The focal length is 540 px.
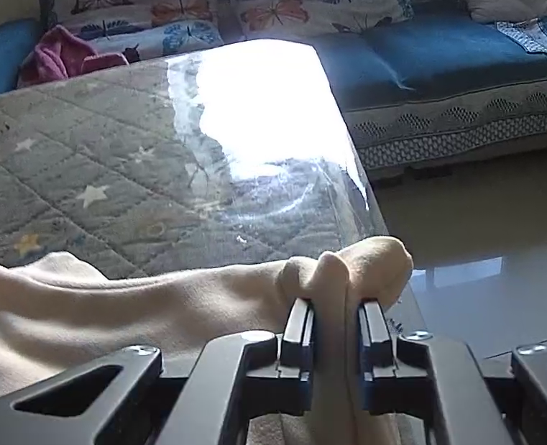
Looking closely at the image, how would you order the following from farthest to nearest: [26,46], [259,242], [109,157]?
1. [26,46]
2. [109,157]
3. [259,242]

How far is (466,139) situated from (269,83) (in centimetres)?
103.8

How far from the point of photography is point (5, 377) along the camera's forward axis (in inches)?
7.48

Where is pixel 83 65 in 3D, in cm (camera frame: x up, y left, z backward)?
(43.3, 54.7, -140.2)

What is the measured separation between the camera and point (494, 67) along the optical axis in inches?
50.64

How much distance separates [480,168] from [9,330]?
145.3 cm

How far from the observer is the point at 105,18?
1628 millimetres

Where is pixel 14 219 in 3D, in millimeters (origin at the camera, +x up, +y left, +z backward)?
(-1, 178, -335)

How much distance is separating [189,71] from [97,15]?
1330 mm

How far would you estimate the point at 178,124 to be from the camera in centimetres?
41.9

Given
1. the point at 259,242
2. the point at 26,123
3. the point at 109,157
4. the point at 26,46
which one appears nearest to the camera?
the point at 259,242

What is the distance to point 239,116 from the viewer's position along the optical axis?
1.359 ft

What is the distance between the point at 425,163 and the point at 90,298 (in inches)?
50.28

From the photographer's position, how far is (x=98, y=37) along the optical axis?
1.59m

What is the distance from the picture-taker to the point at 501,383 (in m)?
0.08

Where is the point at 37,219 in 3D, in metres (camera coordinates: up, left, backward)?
(0.000, 0.158, -0.332)

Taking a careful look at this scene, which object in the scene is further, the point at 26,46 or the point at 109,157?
the point at 26,46

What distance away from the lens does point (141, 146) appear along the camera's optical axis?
0.40 metres

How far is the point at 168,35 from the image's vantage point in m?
1.58

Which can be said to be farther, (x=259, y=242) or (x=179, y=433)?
(x=259, y=242)

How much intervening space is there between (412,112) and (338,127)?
1.01 m

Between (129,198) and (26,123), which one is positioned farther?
(26,123)

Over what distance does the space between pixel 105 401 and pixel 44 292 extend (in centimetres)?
17.3
